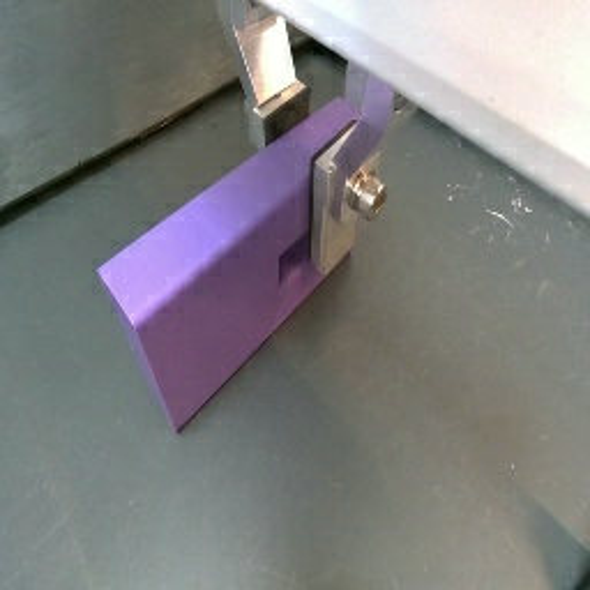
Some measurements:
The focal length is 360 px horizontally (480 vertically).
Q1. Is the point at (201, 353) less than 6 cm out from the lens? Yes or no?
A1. No

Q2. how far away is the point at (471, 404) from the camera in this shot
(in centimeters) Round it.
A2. Around 13 cm

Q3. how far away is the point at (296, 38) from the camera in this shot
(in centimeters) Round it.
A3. Around 27 cm

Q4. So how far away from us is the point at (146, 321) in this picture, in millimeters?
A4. Around 102 mm

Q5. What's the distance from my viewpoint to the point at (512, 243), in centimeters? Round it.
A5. Around 18 cm

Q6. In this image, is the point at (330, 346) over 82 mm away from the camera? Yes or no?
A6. Yes

